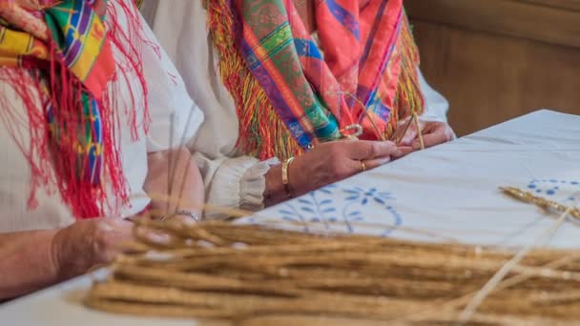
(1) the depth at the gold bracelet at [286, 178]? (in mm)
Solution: Roughly 1640 millimetres.
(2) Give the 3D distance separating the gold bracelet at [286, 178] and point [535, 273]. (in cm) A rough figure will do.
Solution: Roughly 65 centimetres.
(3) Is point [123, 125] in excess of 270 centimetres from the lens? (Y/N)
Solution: N.
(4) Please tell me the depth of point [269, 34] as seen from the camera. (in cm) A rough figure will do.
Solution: Roughly 168 centimetres.
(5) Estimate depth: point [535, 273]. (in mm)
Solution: Roughly 1040 millimetres.
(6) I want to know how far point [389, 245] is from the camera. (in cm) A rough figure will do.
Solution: Roughly 106 centimetres.
